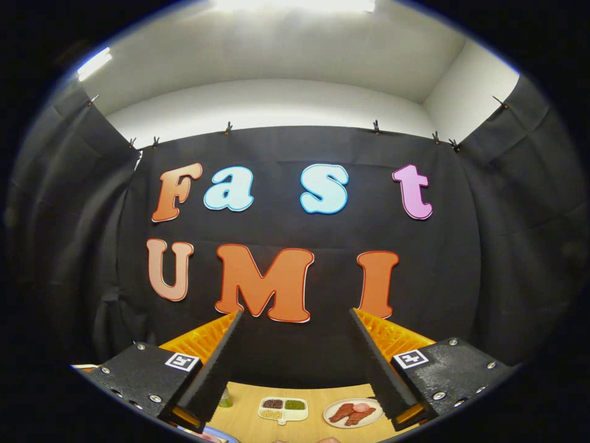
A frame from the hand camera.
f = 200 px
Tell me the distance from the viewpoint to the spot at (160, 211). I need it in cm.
Roughly 87 centimeters.
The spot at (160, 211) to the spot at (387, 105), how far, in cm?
approx 259 centimeters
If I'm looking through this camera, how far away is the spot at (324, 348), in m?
It's about 0.57 meters away.
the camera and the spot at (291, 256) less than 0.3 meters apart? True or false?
False
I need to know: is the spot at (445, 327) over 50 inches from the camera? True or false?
False
